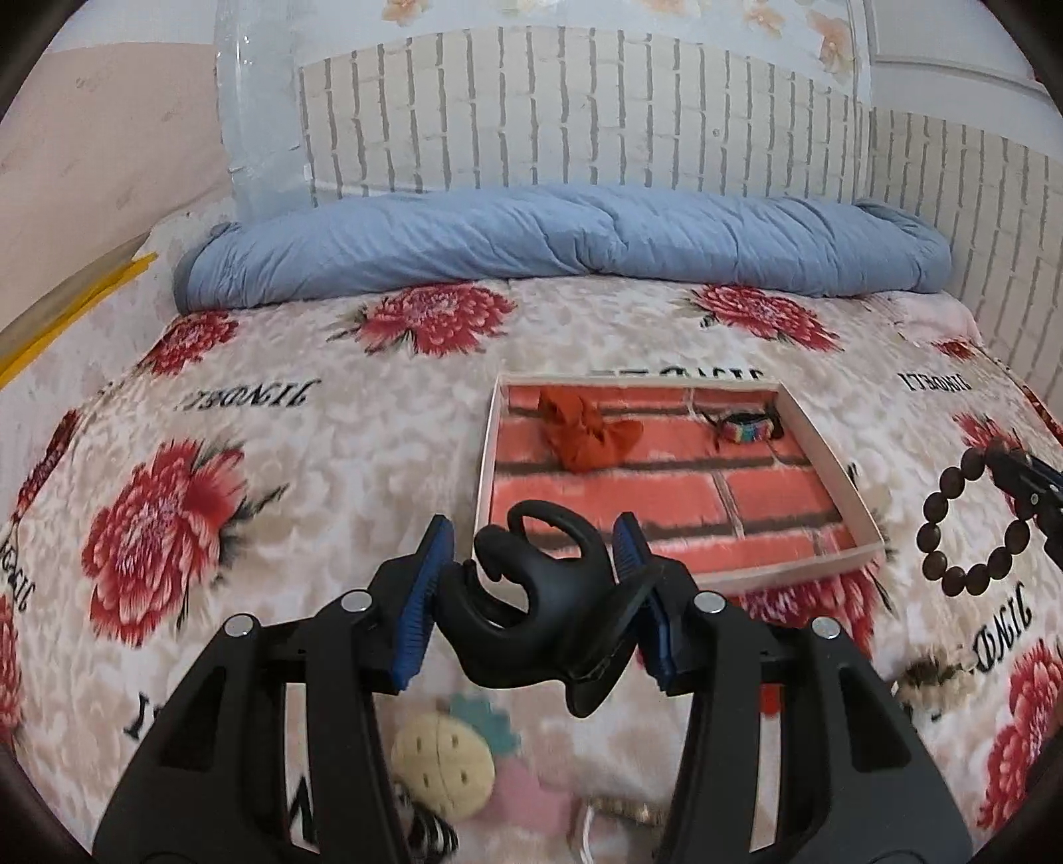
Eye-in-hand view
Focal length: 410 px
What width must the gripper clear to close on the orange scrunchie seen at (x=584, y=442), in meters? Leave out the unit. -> 0.082
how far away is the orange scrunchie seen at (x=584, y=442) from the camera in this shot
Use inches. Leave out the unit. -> 13.7
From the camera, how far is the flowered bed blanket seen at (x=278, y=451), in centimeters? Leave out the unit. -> 37.9
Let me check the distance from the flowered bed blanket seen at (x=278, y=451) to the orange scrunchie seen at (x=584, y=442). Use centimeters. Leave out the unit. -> 31.7
